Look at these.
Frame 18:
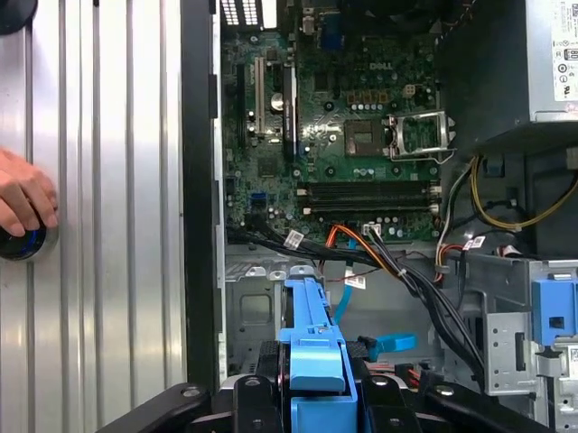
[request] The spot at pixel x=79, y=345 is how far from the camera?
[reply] 418 millimetres
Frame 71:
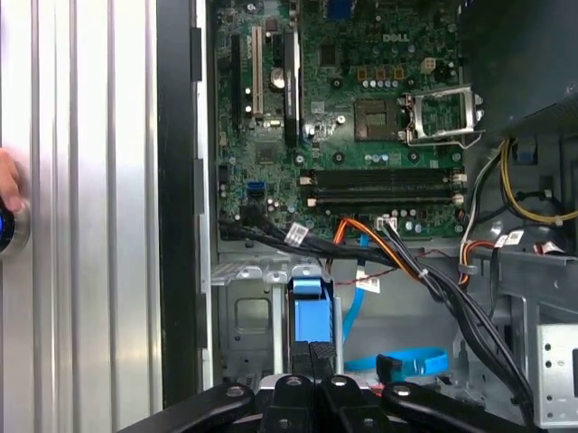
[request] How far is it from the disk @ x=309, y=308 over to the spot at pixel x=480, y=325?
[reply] 155 millimetres
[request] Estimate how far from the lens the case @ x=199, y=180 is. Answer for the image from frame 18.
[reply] 247 millimetres
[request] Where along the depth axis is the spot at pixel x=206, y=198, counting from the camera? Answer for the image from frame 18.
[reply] 247 millimetres
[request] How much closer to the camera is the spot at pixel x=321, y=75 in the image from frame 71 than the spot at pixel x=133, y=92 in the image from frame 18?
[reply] 66 millimetres
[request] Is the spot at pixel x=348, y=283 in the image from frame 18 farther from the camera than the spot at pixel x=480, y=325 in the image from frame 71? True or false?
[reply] true
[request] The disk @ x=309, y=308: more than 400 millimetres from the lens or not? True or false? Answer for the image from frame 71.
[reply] false
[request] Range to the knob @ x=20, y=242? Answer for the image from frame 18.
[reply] 381 millimetres
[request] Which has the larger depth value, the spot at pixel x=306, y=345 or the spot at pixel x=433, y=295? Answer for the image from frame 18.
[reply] the spot at pixel x=433, y=295
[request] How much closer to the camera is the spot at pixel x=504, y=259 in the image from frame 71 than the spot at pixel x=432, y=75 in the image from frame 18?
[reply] 114 millimetres
